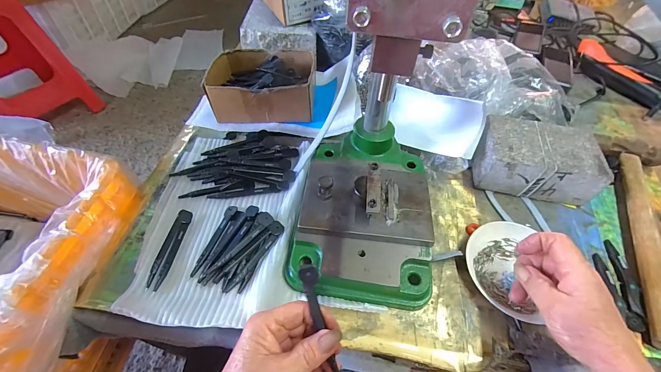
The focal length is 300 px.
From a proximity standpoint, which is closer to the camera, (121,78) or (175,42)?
(121,78)

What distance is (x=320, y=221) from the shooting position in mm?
339

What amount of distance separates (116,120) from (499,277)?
1.377 metres

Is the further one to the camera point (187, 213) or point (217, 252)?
point (187, 213)

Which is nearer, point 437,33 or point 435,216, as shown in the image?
point 437,33

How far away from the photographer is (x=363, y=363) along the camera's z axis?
307 millimetres

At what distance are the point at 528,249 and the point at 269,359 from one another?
25.3 cm

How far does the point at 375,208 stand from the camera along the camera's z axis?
32.5 centimetres

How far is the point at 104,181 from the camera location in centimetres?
37.6

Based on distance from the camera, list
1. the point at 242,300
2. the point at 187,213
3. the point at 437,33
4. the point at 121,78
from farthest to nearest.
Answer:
the point at 121,78 → the point at 187,213 → the point at 242,300 → the point at 437,33

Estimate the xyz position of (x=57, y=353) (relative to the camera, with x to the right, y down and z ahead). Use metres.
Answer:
(-0.275, 0.168, 0.306)

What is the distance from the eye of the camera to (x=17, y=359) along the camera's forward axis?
0.280 m

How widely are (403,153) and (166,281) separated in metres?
0.339

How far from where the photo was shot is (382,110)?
1.296 feet

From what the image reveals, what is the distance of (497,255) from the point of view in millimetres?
372

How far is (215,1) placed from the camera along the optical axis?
6.477ft

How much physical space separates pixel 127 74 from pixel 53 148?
1.102m

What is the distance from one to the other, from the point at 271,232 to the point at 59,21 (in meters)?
1.380

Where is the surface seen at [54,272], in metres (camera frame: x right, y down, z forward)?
(-0.293, 0.092, 0.323)

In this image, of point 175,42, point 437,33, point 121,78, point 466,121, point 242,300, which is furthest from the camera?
point 175,42

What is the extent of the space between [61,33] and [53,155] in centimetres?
114.6

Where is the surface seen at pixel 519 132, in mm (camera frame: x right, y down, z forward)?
(264, -75, 425)

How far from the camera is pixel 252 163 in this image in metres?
0.428
